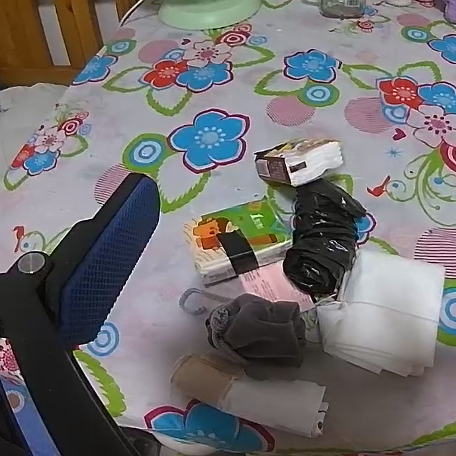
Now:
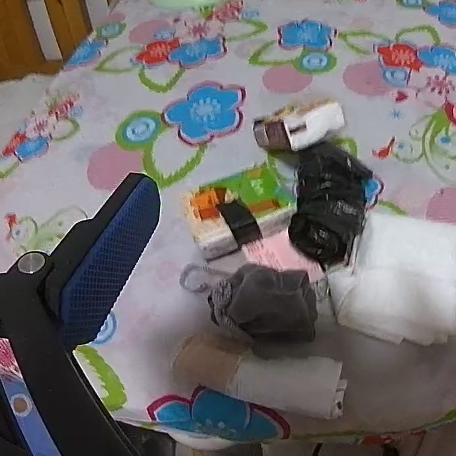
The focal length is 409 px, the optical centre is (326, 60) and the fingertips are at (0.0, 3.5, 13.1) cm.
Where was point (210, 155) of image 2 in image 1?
[213, 182]
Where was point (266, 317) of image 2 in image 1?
[259, 344]
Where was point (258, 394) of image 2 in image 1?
[247, 411]
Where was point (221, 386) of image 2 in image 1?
[214, 401]
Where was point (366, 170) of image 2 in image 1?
[360, 208]
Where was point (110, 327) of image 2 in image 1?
[113, 341]
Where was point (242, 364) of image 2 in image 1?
[235, 383]
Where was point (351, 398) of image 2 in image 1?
[332, 419]
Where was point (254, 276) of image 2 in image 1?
[250, 307]
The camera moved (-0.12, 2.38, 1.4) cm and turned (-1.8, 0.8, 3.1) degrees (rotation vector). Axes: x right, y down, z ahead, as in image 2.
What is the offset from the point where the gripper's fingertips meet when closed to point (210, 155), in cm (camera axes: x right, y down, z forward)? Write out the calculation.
Match in image 1: (213, 182)
Lens distortion: too large to triangulate
Estimated depth: about 33.0 cm
Right of the camera: about -9.8 cm
Down from the camera: about 8.0 cm
From the fingertips = (right, down, depth) - fingertips = (-9.8, 8.0, 33.0) - (0.0, 3.5, 13.1) = (-9.8, 4.5, 19.9) cm
Would closing now pinch that exact spot? no
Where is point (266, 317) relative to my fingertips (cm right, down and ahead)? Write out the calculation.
Match in image 1: (259, 344)
Lens distortion: too large to triangulate
Estimated depth: about 17.7 cm
Right of the camera: about -3.1 cm
Down from the camera: about 13.1 cm
From the fingertips = (right, down, depth) - fingertips = (-3.1, 13.1, 17.7) - (0.0, 3.5, 13.1) = (-3.1, 9.6, 4.6) cm
Would closing now pinch that exact spot? no
